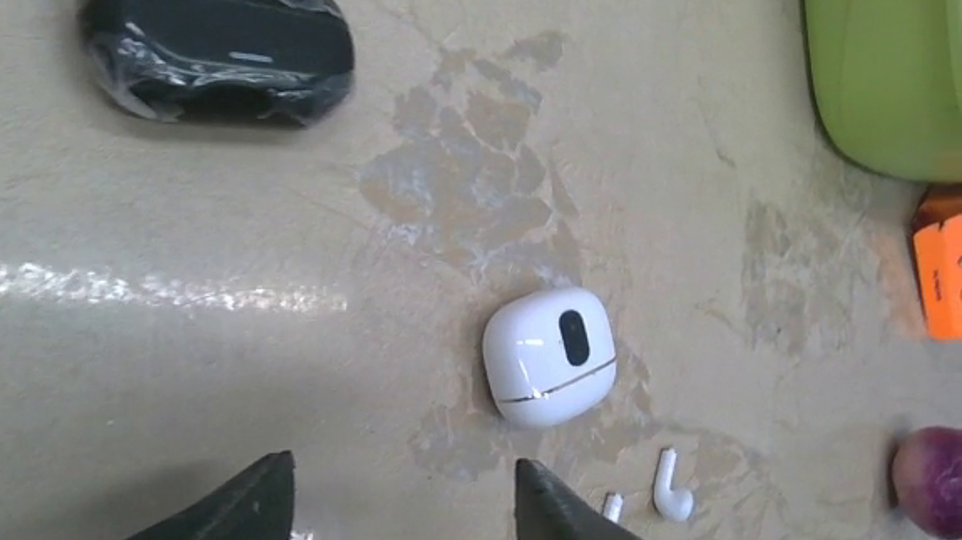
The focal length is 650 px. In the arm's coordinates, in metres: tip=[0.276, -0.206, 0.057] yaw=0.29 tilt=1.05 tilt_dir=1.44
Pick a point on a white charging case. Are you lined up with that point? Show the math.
White charging case: at (547, 341)
Going straight down, the gripper lands at: (310, 459)
Offset right in the image ~ 0.072 m
Offset up in the image ~ 0.037 m
Image right, in the arm's axes = (cos(yaw), sin(yaw)) = (cos(0.29), sin(0.29)) = (0.958, 0.286)
Image up, in the arm's axes = (-sin(yaw), cos(yaw)) = (-0.286, 0.958)
Move = offset right * image right + offset up * image up = 0.072 * (0.958, 0.286) + 0.037 * (-0.286, 0.958) = (0.058, 0.056) m
New position = tip + move = (0.276, -0.206) + (0.058, 0.056) = (0.334, -0.150) m
Distance to move = sqrt(0.058**2 + 0.056**2) = 0.081 m
Lined up (within 0.02 m)? 0.081 >= 0.02, so no
